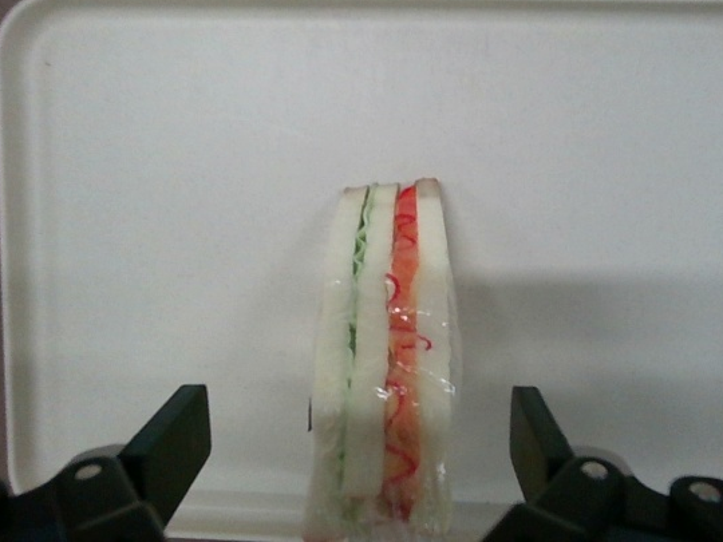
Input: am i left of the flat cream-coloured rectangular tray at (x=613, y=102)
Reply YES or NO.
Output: YES
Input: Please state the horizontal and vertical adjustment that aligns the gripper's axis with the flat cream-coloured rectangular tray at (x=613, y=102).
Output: Go 11.3 centimetres to the right and 9.7 centimetres up.
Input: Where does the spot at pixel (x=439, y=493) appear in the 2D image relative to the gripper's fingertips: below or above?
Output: The spot at pixel (x=439, y=493) appears below the gripper's fingertips in the 2D image.
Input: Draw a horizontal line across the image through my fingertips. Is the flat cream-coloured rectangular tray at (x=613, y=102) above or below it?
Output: In the image, the flat cream-coloured rectangular tray at (x=613, y=102) is above the fingertips.
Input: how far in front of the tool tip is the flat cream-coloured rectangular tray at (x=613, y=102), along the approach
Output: 9.8 centimetres more.
